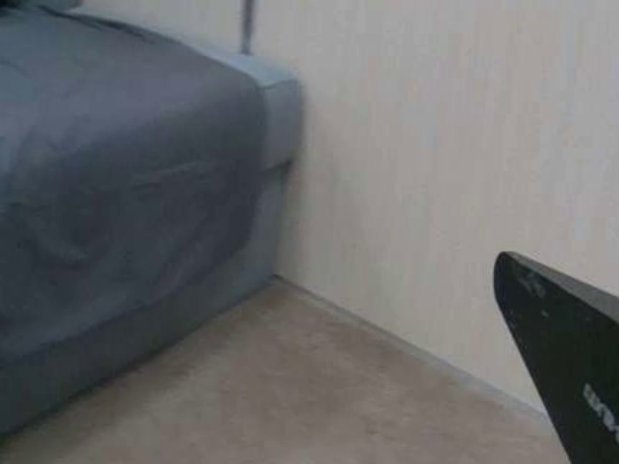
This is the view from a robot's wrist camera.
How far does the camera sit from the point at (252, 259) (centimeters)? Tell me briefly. Around 120.1 cm.
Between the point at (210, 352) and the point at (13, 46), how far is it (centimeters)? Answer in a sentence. They're about 47.7 cm apart.
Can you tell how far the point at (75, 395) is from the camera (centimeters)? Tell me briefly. 93.0 cm.
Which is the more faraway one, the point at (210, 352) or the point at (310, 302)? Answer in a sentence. I'd go with the point at (310, 302).
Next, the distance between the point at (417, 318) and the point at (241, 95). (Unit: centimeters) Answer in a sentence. I get 37.5 cm.
